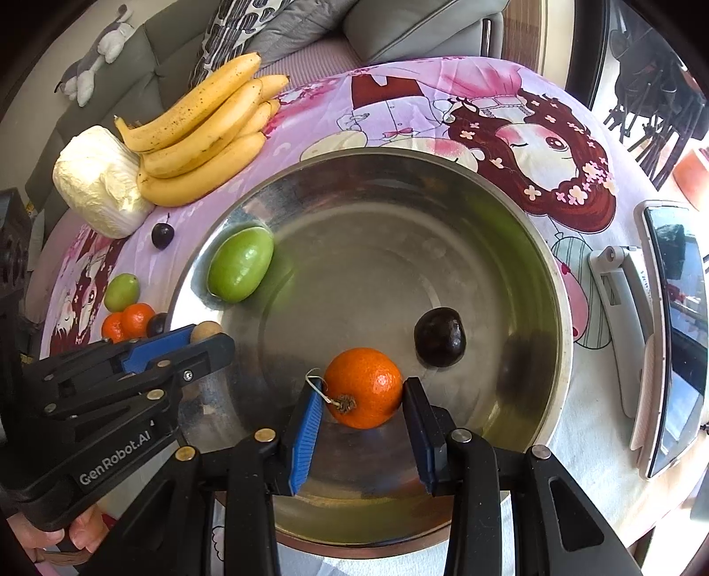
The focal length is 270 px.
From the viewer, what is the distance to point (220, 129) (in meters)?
0.203

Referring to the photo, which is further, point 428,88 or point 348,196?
point 428,88

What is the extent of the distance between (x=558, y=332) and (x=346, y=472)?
0.129 metres

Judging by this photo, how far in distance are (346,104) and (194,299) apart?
0.852ft

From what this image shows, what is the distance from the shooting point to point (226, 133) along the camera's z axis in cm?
20.9

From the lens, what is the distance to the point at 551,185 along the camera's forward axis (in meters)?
0.149

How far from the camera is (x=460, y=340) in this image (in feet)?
0.382

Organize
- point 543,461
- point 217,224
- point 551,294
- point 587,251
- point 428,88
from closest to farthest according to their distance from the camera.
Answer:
1. point 543,461
2. point 551,294
3. point 587,251
4. point 217,224
5. point 428,88

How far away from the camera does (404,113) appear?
0.701 feet

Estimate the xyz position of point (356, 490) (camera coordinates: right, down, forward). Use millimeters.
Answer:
(-1, 95, 124)

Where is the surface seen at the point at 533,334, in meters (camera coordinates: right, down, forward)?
(0.087, 0.011, 0.116)

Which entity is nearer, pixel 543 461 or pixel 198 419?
pixel 543 461

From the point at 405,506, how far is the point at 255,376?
0.117 meters

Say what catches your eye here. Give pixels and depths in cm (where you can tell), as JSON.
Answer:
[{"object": "steel bowl", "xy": [509, 212], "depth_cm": 12.3}, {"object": "orange tangerine", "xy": [364, 388], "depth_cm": 10.9}, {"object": "small brown fruit", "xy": [205, 330], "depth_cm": 13.9}, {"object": "dark plum", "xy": [439, 337], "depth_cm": 12.0}, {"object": "green fruit", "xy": [240, 263], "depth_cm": 15.7}, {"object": "white stand", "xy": [622, 332]}]

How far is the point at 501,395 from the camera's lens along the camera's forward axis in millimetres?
120

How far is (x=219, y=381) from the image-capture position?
16.1cm

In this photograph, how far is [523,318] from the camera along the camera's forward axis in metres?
0.124

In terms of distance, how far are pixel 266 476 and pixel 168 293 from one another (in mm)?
215
